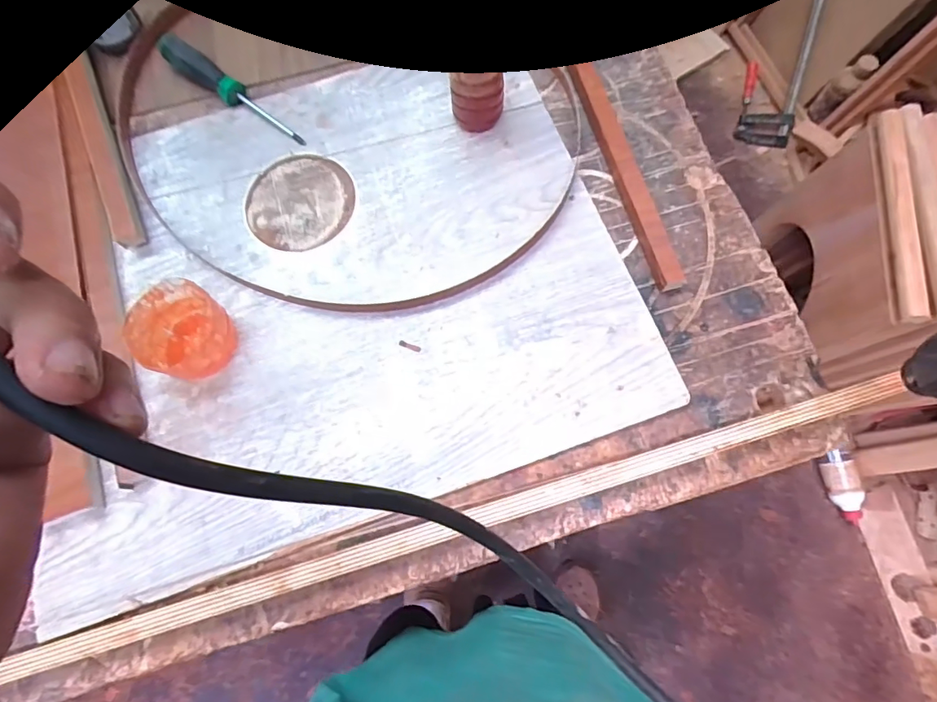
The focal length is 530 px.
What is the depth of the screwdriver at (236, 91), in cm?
58.1
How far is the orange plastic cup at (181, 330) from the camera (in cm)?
48.9
